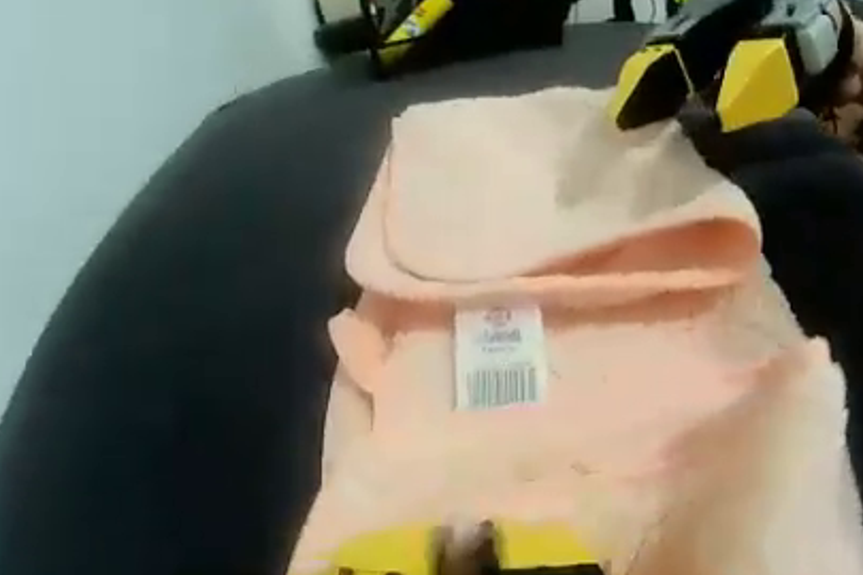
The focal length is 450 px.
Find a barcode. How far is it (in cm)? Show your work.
Location: (499, 386)
Opposite edges: (466, 390), (538, 384)
Apparent size = √((538 − 466)² + (390 − 384)²) = 72 px
Real size ≈ 2.4 cm
Distance = focal length × real size / apparent size = 450 × 2.4 / 72 = 15.0 cm
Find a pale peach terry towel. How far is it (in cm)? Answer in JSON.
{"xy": [680, 437], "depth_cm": 11.8}
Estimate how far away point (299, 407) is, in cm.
17.1
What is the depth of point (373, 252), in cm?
19.3
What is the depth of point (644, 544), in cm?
10.0
